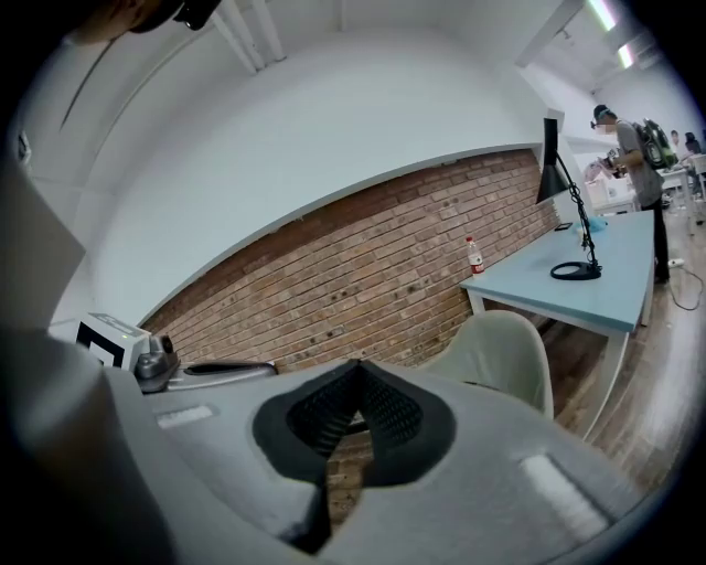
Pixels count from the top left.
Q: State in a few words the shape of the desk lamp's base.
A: round, like a flat ring
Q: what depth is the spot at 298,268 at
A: 86.4 centimetres
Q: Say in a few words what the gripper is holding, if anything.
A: nothing
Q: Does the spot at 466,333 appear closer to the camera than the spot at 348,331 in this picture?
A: yes
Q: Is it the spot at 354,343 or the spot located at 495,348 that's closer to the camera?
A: the spot located at 495,348
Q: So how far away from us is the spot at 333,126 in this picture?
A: 68.1 centimetres
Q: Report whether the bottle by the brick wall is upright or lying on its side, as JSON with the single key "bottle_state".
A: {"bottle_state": "upright"}
